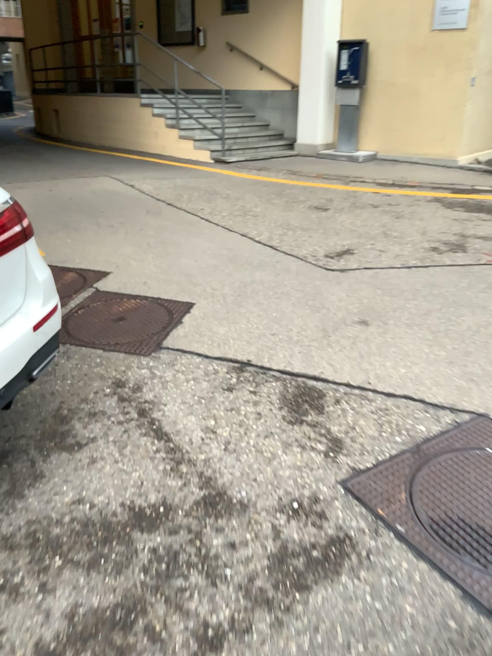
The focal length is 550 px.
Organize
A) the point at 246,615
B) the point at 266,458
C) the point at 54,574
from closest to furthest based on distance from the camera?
the point at 246,615 < the point at 54,574 < the point at 266,458

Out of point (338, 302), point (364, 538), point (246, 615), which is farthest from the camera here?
point (338, 302)

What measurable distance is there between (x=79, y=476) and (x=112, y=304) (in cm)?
156

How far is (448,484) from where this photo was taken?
2016mm

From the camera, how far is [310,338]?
10.0 feet

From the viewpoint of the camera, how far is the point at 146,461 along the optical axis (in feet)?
6.92

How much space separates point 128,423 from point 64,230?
291 centimetres

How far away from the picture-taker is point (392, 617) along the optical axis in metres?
1.52

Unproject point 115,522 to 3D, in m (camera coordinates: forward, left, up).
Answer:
(1.82, 0.43, -0.67)

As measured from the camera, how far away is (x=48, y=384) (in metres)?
2.60

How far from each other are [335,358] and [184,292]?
4.08 feet

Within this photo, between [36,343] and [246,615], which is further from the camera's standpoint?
[36,343]

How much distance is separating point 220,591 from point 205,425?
0.83 m

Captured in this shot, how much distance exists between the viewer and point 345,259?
4359 mm

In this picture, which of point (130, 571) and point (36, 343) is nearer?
point (130, 571)

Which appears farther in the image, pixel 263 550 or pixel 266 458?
pixel 266 458

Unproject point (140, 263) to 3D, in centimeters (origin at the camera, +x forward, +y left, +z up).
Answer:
(411, 78, 43)

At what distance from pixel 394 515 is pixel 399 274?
2.50m

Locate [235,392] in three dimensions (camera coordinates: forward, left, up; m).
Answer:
(2.57, 0.04, -0.34)

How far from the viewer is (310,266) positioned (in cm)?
418

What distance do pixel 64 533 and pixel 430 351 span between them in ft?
6.70

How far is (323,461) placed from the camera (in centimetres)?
213

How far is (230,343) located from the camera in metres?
2.99
